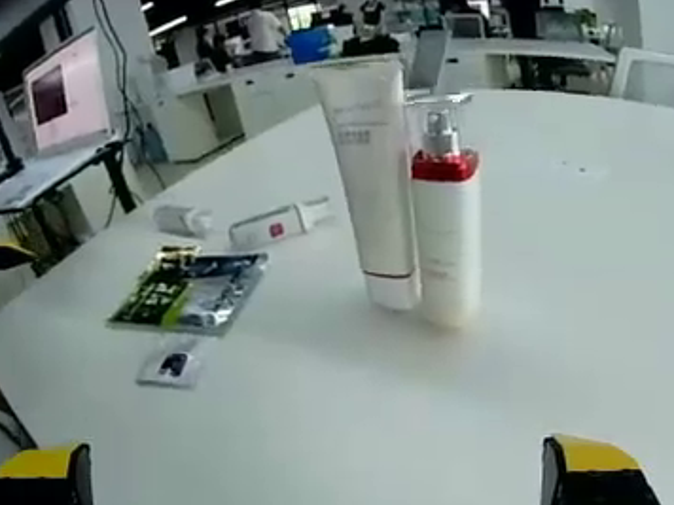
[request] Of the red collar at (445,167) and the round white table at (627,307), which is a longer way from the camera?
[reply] round white table
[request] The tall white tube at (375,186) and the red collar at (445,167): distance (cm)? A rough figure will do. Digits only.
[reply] 6
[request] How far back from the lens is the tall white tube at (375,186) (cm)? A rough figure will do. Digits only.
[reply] 27
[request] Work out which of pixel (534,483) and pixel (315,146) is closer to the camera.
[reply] pixel (534,483)
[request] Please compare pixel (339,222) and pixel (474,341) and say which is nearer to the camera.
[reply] pixel (474,341)
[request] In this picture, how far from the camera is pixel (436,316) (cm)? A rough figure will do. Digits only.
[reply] 29
